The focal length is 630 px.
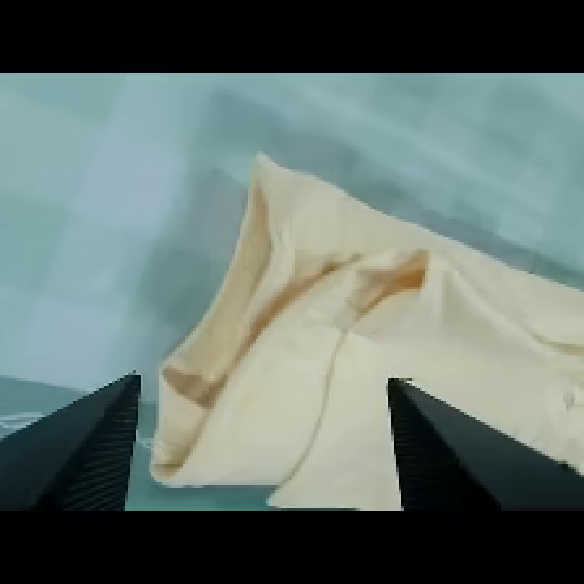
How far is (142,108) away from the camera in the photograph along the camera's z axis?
0.274 meters

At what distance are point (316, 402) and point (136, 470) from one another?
10.4 cm

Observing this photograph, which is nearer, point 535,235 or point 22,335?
point 22,335

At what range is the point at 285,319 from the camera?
0.331 metres

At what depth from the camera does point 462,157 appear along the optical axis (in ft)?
1.168

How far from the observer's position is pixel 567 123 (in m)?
0.383

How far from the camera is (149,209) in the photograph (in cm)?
28.6

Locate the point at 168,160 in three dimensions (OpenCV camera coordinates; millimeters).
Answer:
(-47, -64, 284)

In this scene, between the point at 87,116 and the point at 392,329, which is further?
the point at 392,329

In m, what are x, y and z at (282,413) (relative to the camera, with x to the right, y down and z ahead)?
(0.006, 0.061, 0.342)

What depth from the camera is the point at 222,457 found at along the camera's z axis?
332 mm

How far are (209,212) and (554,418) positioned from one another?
0.299 meters

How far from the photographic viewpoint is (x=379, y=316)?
35.8 centimetres

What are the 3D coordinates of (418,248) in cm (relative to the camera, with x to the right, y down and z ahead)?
(8.3, -3.0, 35.4)

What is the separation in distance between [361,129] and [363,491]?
0.696ft

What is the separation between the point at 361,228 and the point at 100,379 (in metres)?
0.156

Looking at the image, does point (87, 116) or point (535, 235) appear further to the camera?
point (535, 235)

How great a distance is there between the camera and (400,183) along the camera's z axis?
1.122 ft

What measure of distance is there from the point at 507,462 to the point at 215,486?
0.269m

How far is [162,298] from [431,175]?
16.5 centimetres

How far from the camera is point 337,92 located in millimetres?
313
